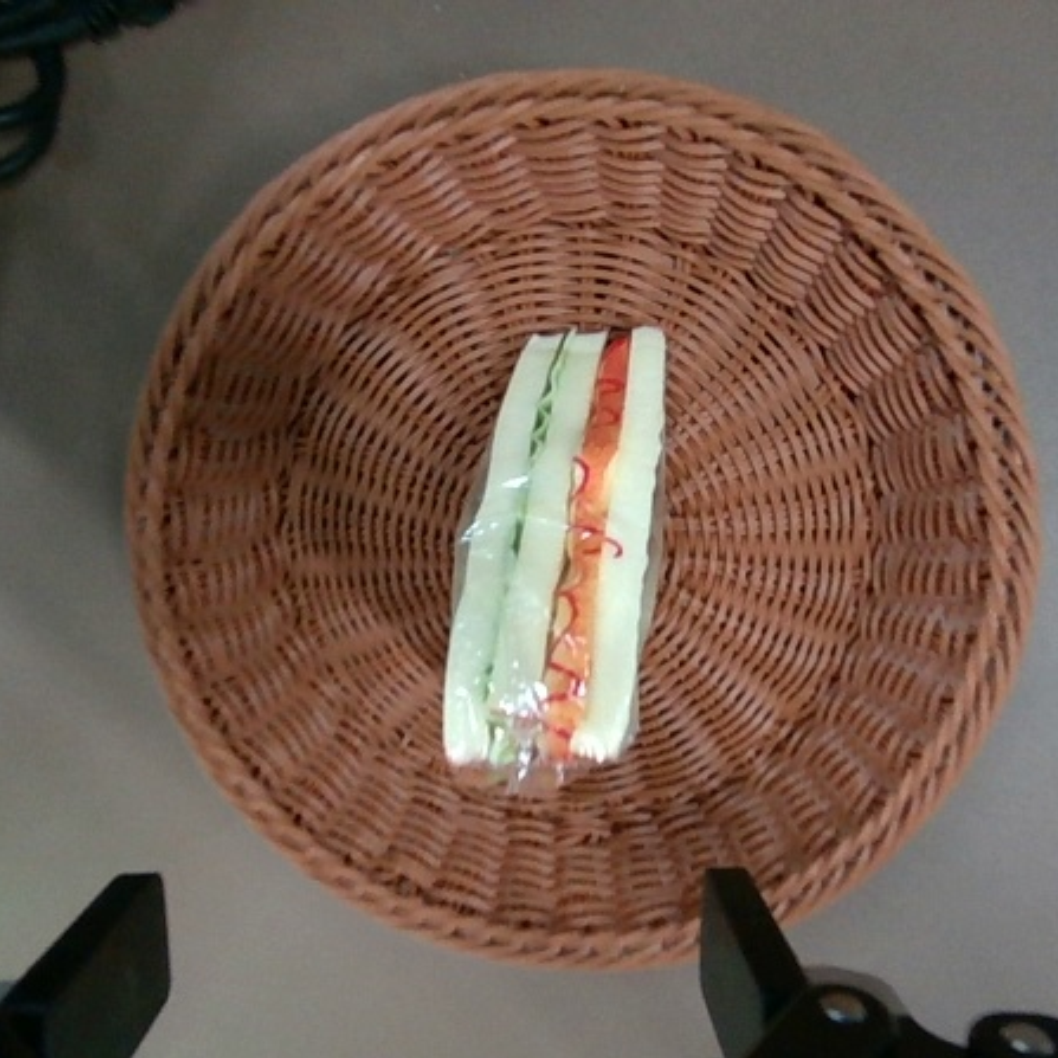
Can I get the width of the reddish-brown wicker basket near 848,581 in mm? Just the number. Answer: 289
the depth at the reddish-brown wicker basket near 848,581 in mm? Just the number. Answer: 328
